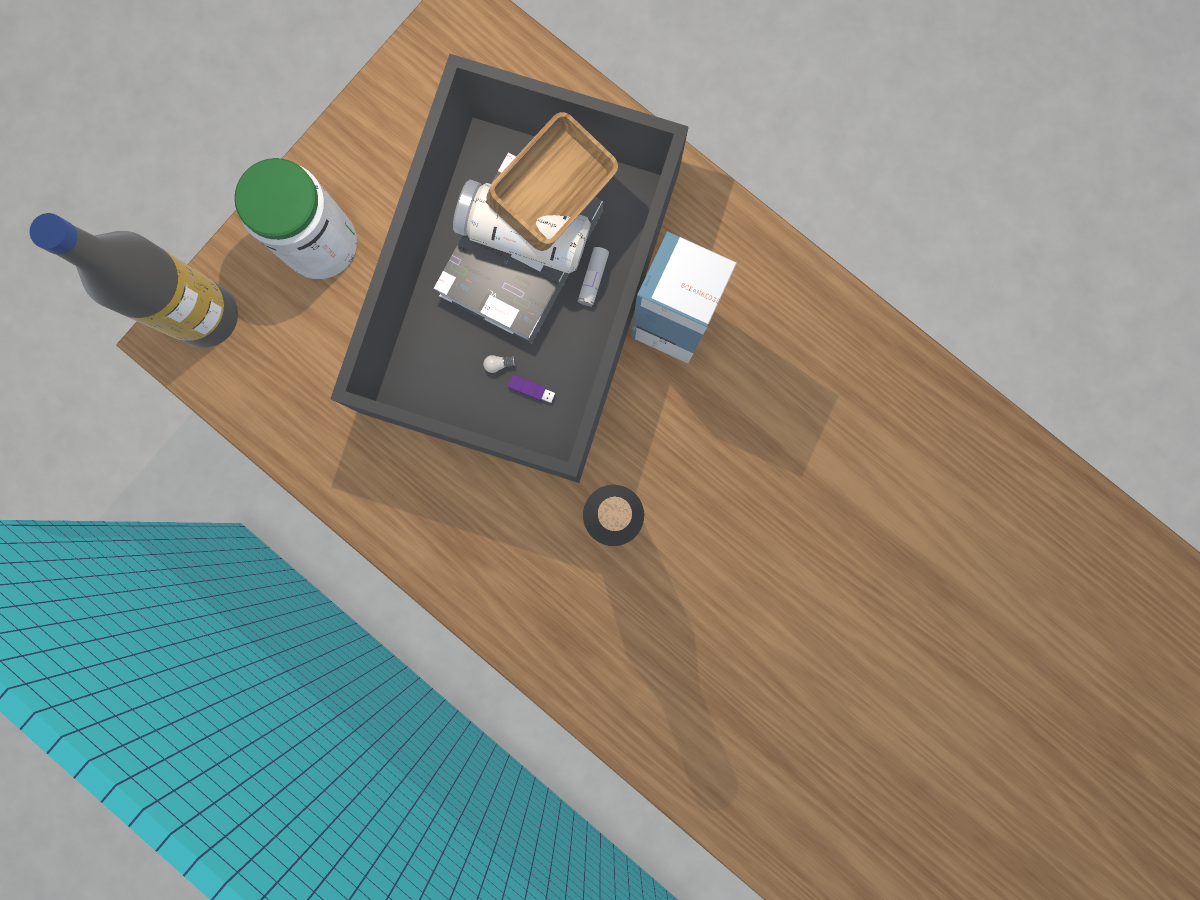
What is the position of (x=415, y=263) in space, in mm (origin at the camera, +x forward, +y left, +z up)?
(1031, 206, 208)

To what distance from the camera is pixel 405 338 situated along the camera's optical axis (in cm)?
105.2

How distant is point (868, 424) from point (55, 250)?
81.7cm

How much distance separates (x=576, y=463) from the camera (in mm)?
922

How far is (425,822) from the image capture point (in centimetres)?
126.5

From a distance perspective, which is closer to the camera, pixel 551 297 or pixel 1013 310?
pixel 551 297

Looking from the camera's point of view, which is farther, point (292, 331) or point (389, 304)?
point (292, 331)

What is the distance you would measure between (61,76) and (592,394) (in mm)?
1707

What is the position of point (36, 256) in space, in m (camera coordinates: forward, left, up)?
(1.931, 1.179, 0.405)

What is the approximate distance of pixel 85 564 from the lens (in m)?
1.19

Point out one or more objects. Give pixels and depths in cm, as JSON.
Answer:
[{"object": "USB stick", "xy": [530, 389], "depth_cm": 103.8}, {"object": "tray", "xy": [551, 179], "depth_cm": 96.9}]

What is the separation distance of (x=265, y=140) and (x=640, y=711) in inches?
59.99

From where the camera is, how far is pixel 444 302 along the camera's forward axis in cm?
105.6

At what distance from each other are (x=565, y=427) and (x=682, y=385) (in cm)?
14.1

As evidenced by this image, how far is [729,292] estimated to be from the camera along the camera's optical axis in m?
1.06

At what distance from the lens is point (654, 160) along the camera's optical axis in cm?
103.2

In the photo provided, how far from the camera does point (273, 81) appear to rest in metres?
1.96

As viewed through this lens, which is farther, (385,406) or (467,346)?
(467,346)
